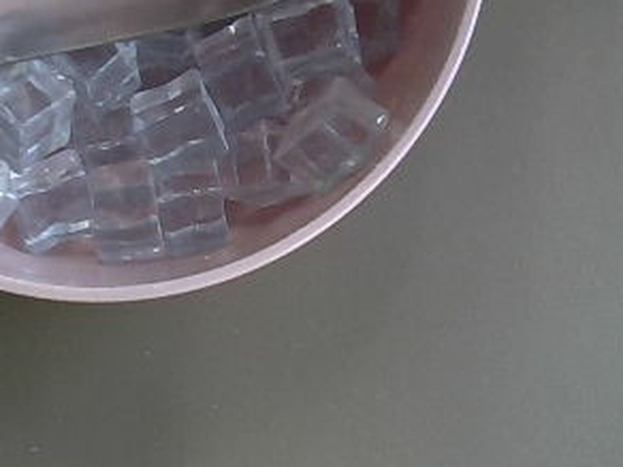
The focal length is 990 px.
Query: Is the camera closer to pixel (x=109, y=350) than to pixel (x=282, y=169)? Format: JSON
Result: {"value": false}
Query: Straight-line distance, pixel (x=282, y=169) to pixel (x=214, y=184)? (in inches) Format: JSON
Result: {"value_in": 0.8}
Query: From the camera, how far is pixel (x=272, y=414)? (in inches) Format: JSON
Result: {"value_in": 13.3}
Query: Let me know the depth of pixel (x=562, y=86). (in inches) Format: JSON
Result: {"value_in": 14.1}
Query: Report the depth value at pixel (x=214, y=184). (in inches) Format: JSON
Result: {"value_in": 11.6}
Query: which is nearer, pixel (x=16, y=254) or pixel (x=508, y=380)
Format: JSON
Result: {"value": "pixel (x=16, y=254)"}
